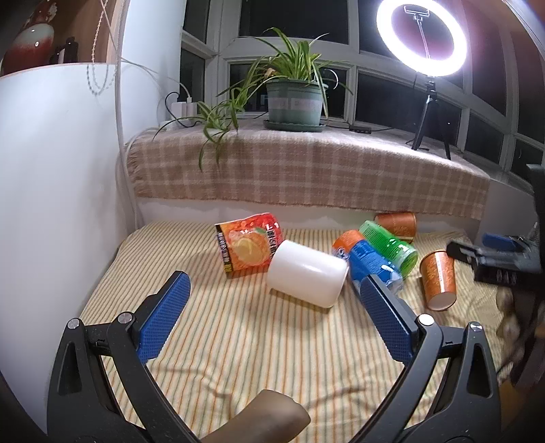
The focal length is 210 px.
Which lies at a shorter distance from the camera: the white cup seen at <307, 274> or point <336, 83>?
The closer one is the white cup seen at <307, 274>.
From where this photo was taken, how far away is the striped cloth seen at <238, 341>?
I'd estimate 0.221m.
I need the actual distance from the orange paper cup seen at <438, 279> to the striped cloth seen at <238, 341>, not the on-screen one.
About 0.300m.
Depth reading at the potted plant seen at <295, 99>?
Its depth is about 0.400m.
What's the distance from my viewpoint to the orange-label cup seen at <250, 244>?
Around 0.298m.
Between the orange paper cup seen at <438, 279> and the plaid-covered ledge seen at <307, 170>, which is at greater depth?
The plaid-covered ledge sits farther back.
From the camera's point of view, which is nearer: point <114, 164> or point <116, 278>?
Closer: point <116, 278>
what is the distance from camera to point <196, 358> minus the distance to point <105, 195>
I'd say -0.144m.
